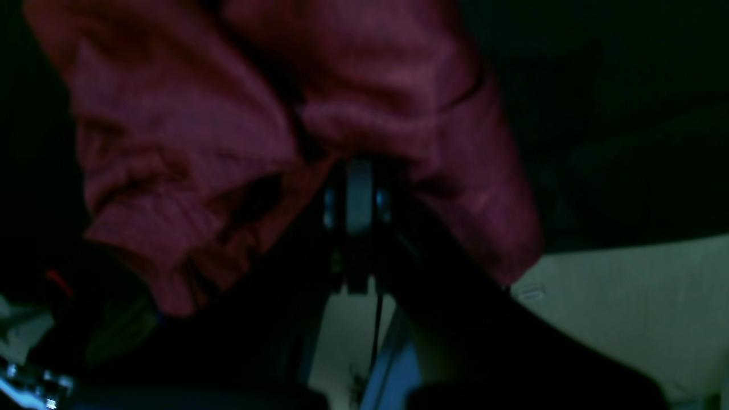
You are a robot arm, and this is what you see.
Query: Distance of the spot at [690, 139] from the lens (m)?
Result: 0.096
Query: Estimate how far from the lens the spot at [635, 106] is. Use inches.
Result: 3.8
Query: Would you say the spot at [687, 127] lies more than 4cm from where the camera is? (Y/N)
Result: Y
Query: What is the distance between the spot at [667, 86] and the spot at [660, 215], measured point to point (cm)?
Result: 4.8
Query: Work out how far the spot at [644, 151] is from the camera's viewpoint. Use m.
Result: 0.103
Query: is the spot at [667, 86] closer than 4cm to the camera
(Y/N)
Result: N
